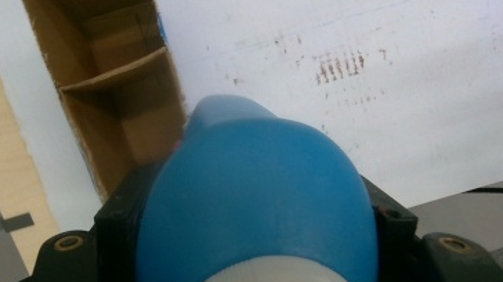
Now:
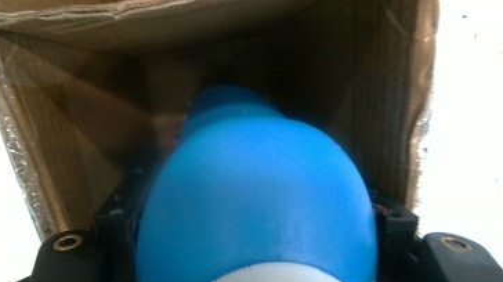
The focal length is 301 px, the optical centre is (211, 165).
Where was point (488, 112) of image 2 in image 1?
[307, 85]
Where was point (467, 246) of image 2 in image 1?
on the gripper
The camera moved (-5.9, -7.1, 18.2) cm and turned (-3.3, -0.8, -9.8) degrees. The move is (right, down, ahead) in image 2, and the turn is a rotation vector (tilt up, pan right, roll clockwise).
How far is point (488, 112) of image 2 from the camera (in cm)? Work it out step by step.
Match in image 1: (307, 85)
Lens distortion: small
Corrected for the turn = (307, 85) rotated by (3.3, 0.8, 9.8) degrees = (327, 84)
Parallax in x = 327 - 488 = -161 px
Pixels from centre = 327 - 211 = 116 px
Depth = (focal length * move right - pixels from centre * move ahead) / parallax = (301 * (-5.9) - 116 * 18.2) / (-161) = (-1775.9 - 2111.2) / (-161) = -3887.1 / (-161) = 24.1 cm
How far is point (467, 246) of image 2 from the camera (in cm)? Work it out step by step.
Match in image 1: it moves with the camera, so can't triangulate
Depth by eye ≈ 6.7 cm
